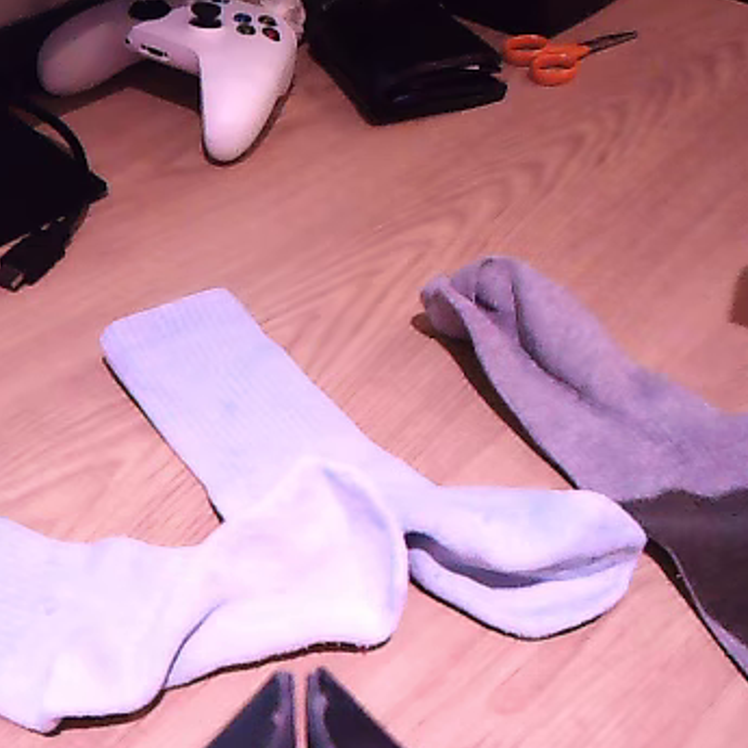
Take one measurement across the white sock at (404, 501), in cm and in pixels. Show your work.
True size: about 23.4 cm
Endpoints: (103, 338), (604, 610)
Size in the image = sqrt((604 - 103)^2 + (610 - 338)^2) = 570 px
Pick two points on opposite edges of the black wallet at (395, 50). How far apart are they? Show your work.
True size: about 9.1 cm
Endpoints: (323, 64), (474, 36)
Size in the image = sqrt((474 - 323)^2 + (64 - 36)^2) = 154 px
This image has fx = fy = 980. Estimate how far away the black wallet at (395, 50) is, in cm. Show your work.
Distance from the camera = focal length * true size / size in the image = 980 * 9.1 / 154 = 57.9 cm
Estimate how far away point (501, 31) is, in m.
0.644
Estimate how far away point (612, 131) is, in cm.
56.5
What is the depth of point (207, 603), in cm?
32.9
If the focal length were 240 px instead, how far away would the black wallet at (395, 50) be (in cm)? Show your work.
Distance from the camera = focal length * true size / size in the image = 240 * 9.1 / 154 = 14.2 cm
